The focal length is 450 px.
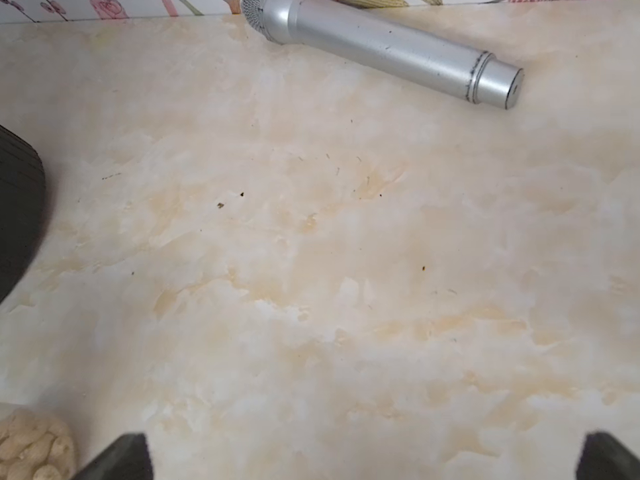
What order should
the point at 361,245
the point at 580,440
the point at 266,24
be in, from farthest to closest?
the point at 266,24
the point at 361,245
the point at 580,440

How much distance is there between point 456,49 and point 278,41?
159 millimetres

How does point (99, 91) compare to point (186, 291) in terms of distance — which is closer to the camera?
point (186, 291)

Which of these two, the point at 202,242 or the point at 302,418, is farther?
the point at 202,242

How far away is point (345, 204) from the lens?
0.965 ft

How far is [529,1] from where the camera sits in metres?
0.295

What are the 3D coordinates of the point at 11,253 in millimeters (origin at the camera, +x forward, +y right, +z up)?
(388, -247, -8)

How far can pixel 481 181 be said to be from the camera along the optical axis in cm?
26.2

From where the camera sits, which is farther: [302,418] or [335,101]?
[335,101]

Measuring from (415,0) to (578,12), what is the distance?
0.118m

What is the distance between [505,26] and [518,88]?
64mm

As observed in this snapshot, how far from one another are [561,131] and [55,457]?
0.352 m

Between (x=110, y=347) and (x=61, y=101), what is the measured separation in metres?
0.277

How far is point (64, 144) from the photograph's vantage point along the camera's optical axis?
1.456 ft

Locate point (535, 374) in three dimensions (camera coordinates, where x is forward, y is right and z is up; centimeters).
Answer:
(21.3, 10.7, -6.1)

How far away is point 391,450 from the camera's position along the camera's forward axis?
22.8cm

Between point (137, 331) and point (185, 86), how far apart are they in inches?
8.15

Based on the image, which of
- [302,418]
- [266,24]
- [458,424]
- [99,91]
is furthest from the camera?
[99,91]

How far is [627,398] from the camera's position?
194 millimetres

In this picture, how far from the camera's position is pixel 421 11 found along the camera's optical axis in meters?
0.331

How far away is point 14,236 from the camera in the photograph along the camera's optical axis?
389 mm

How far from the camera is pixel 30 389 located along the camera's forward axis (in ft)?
1.113

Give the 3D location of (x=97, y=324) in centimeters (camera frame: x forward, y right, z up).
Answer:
(33.9, -15.7, -5.4)
